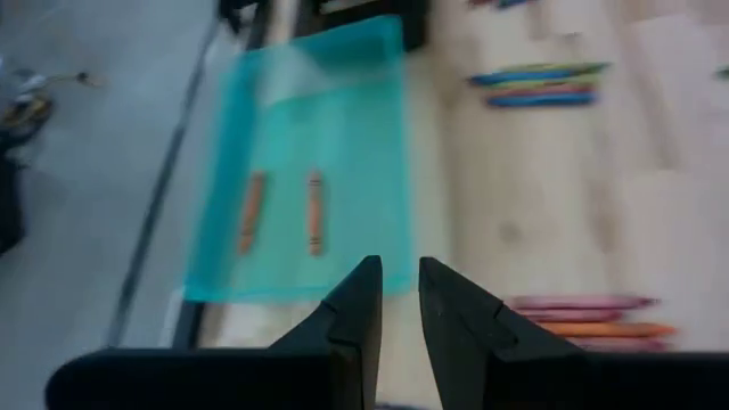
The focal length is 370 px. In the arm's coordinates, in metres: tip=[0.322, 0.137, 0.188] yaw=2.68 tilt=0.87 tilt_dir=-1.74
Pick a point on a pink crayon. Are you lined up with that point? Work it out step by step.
Pink crayon: at (616, 302)
Where the gripper would land if it went straight down: (467, 347)
Offset right in the image ~ 0.106 m
Offset up in the image ~ 0.026 m
Image right, in the arm's axes = (cos(yaw), sin(yaw)) = (cos(2.68), sin(2.68)) = (-0.895, 0.445)
Image up, in the arm's axes = (-sin(yaw), cos(yaw)) = (-0.445, -0.895)
Move = offset right * image right + offset up * image up = 0.106 * (-0.895, 0.445) + 0.026 * (-0.445, -0.895) = (-0.106, 0.024) m
New position = tip + move = (0.322, 0.137) + (-0.106, 0.024) = (0.216, 0.161) m
Distance to move = sqrt((-0.106)**2 + 0.024**2) = 0.109 m
Lined up (within 0.02 m)? 0.109 >= 0.02, so no
